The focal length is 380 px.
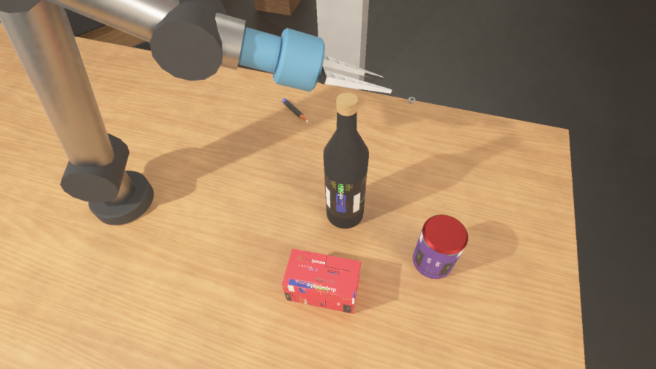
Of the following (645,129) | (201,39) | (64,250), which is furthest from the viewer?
(645,129)

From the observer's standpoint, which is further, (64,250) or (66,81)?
(64,250)

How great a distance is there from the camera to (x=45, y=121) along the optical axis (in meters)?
0.95

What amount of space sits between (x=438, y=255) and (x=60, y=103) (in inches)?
24.12

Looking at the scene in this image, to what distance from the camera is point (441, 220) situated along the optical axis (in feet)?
2.06

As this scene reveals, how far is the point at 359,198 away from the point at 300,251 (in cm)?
14.2

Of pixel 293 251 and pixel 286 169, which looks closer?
pixel 293 251

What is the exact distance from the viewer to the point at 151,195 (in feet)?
2.59

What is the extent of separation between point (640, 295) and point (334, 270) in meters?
1.63

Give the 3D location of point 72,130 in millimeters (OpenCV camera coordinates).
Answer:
(-397, -84, 585)

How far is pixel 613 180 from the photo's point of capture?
1906 millimetres

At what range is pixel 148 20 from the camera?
0.47 meters

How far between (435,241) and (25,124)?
1.03 meters

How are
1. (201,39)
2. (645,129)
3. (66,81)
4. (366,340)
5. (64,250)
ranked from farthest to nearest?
1. (645,129)
2. (64,250)
3. (366,340)
4. (66,81)
5. (201,39)

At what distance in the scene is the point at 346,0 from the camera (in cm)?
183.3

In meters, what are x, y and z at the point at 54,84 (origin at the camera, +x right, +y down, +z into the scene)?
(-0.376, -0.137, 0.516)

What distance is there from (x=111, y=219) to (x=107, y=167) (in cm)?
12.6

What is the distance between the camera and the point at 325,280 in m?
0.61

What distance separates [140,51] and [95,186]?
615 millimetres

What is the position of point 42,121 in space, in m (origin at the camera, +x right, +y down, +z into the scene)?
(-0.723, -0.159, 0.953)

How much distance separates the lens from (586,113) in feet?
7.19

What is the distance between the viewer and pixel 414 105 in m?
0.95

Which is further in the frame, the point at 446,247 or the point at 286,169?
the point at 286,169
